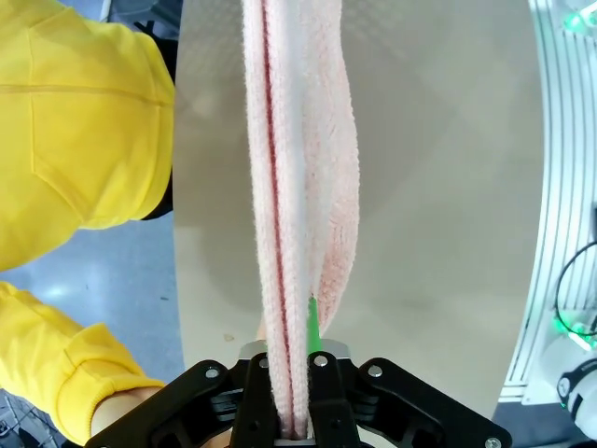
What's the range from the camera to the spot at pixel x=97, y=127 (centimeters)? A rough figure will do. ~39 centimeters
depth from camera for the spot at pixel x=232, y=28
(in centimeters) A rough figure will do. ~48 centimeters
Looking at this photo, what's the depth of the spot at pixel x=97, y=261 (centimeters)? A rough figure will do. ~175 centimeters
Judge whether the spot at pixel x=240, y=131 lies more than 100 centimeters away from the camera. nope
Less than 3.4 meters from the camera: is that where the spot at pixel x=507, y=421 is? yep
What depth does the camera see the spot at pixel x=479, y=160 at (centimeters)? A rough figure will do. ~43 centimeters
